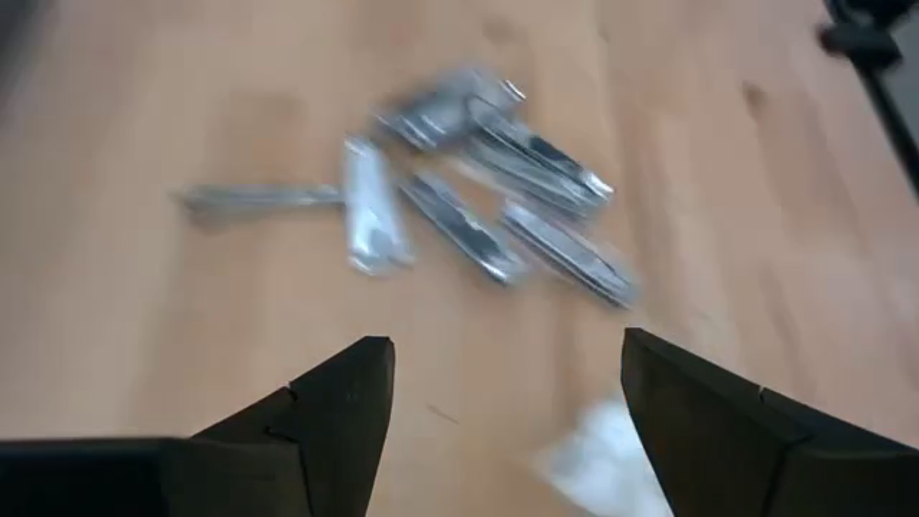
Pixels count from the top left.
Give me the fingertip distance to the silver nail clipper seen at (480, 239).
12.5 cm
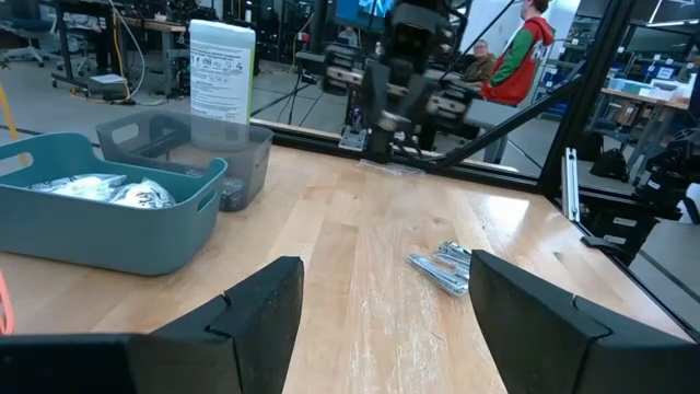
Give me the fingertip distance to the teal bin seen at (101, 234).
28.9 cm
